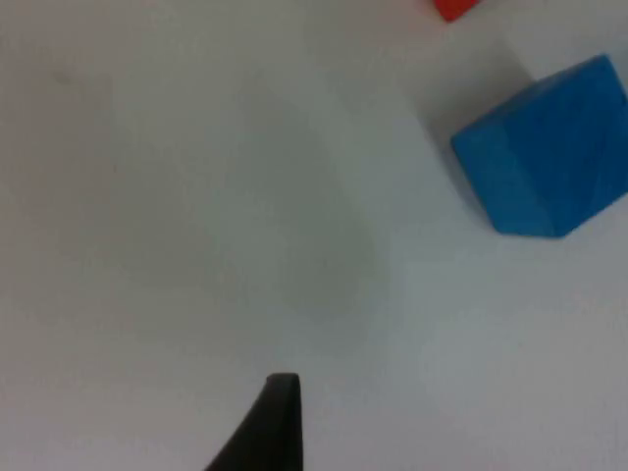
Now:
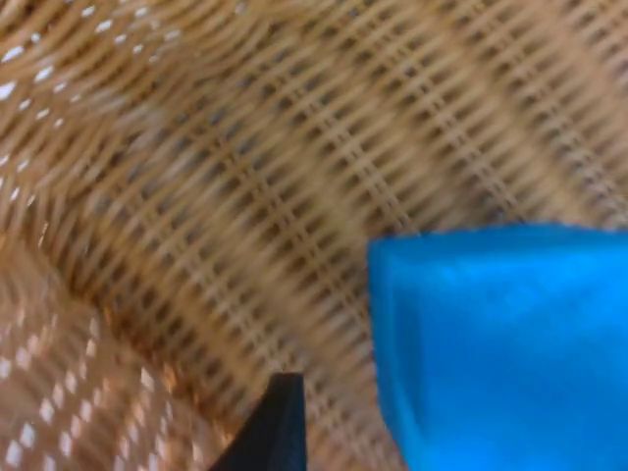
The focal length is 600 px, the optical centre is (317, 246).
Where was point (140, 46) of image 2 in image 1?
out of view
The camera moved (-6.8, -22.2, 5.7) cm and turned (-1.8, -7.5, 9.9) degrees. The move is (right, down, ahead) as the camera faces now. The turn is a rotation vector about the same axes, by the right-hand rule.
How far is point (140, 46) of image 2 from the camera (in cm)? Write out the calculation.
Same point in image 1: out of view, so can't triangulate
Depth by eye ≈ 15.1 cm
